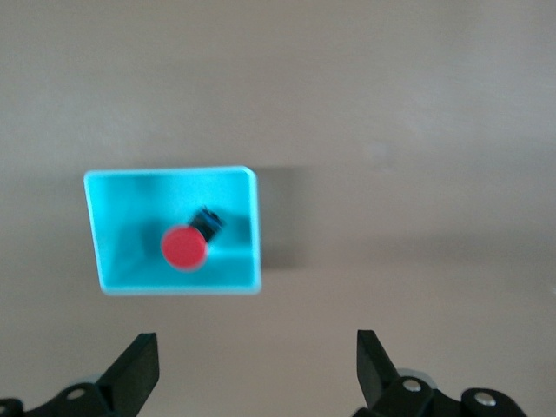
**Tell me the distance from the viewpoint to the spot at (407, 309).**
365 mm.

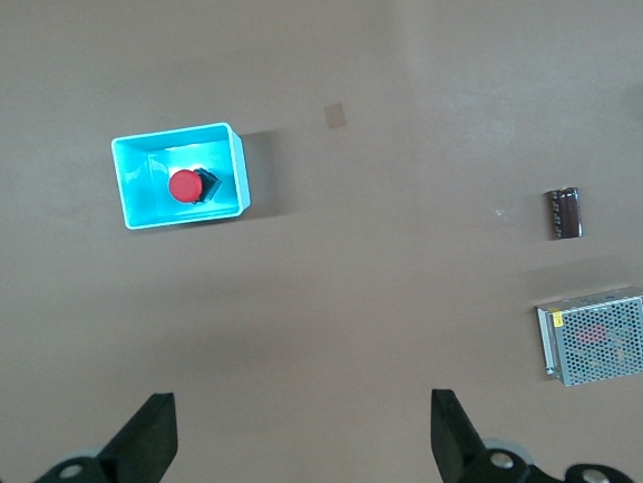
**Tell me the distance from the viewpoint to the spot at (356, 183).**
559 mm.

